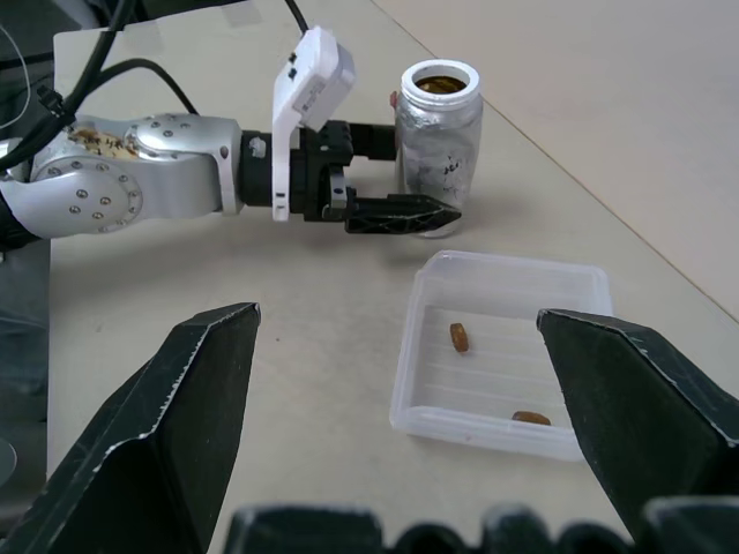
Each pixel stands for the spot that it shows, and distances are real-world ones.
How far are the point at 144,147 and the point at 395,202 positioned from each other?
15.1 centimetres

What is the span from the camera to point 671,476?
0.06 meters

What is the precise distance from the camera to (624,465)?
0.07 m

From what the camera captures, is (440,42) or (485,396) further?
(440,42)

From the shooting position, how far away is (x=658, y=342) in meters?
0.07

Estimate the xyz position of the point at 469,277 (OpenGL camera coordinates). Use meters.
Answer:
(0.069, 0.000, -0.295)

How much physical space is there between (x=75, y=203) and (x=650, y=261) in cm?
36.0

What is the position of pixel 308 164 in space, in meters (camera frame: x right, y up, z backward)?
(-0.032, 0.067, -0.273)

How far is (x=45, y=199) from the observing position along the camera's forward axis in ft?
0.84

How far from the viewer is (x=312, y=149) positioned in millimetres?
271

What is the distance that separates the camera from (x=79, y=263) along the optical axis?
33.5 cm

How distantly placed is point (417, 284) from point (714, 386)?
0.23 meters

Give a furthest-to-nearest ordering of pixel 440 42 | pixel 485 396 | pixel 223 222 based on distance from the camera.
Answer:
pixel 440 42, pixel 223 222, pixel 485 396

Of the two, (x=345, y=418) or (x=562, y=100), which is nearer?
(x=345, y=418)

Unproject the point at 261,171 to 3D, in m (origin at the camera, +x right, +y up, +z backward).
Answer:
(-0.061, 0.064, -0.277)

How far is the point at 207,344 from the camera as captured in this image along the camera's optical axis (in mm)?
73

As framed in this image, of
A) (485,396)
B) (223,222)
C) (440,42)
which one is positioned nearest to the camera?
(485,396)

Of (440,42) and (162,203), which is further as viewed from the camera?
(440,42)

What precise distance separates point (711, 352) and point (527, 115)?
25.1 centimetres

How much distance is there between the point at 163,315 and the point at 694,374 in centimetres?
29.5

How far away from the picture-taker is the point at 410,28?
1.798ft

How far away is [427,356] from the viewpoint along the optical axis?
268 mm

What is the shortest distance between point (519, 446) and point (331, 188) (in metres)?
0.17
